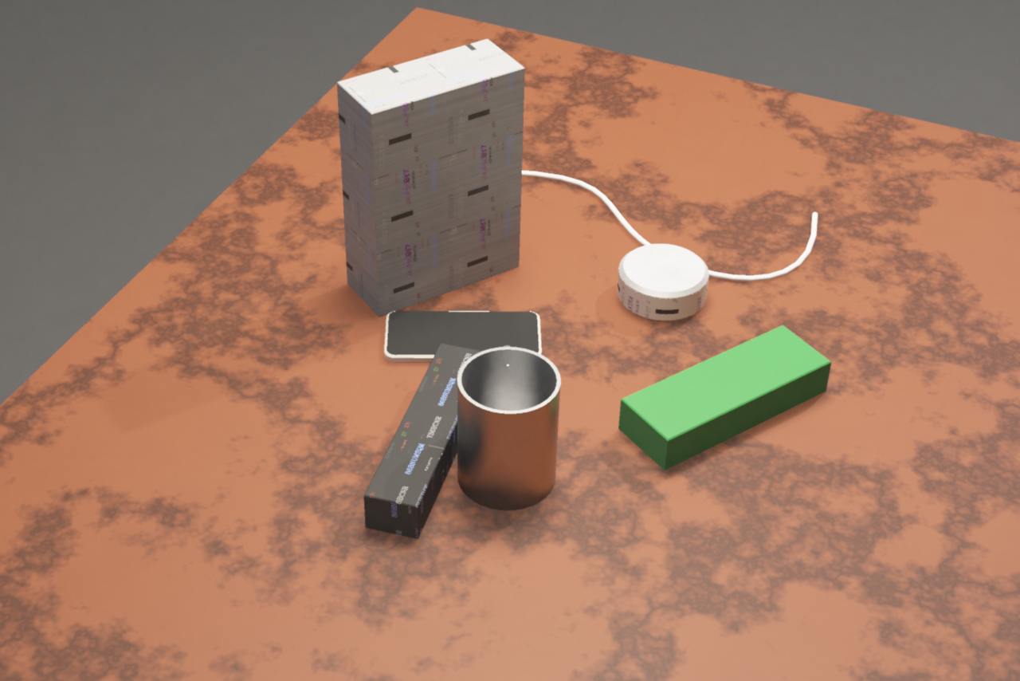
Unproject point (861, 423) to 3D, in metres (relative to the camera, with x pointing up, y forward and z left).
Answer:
(-0.073, 1.423, -0.307)

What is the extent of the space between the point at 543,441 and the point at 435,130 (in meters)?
0.31

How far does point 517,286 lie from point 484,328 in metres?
0.08

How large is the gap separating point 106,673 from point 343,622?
0.580 ft

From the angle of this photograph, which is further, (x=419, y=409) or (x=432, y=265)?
(x=432, y=265)

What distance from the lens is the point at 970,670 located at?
1209mm

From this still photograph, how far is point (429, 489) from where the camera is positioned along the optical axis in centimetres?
130.6

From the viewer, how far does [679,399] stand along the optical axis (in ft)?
4.55

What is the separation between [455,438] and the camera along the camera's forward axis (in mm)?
1365

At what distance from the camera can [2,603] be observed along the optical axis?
4.071ft

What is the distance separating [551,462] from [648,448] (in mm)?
100

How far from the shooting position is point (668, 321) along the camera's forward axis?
153.0cm

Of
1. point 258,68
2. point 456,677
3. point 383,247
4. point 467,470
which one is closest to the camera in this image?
point 456,677

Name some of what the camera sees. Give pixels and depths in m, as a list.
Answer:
- can (662,282): 1.520 m
- box (418,450): 1.329 m

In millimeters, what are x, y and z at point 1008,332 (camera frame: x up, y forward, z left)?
(7, 1528, -467)

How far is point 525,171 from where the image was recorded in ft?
5.64

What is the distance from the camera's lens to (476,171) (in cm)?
149.2

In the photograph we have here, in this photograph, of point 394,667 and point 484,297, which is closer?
point 394,667
